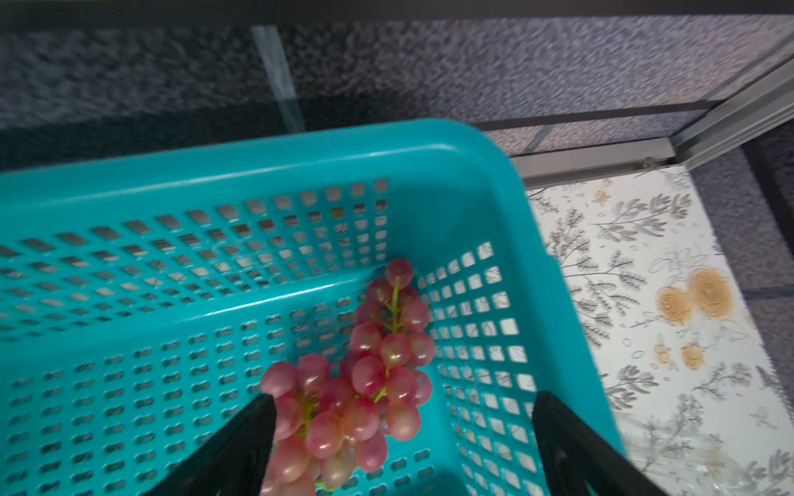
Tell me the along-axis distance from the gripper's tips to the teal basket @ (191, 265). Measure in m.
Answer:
approximately 0.070 m
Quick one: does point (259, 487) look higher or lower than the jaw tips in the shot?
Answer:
lower
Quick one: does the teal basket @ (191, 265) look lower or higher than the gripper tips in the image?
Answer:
higher
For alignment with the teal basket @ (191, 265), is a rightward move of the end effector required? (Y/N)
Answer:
N
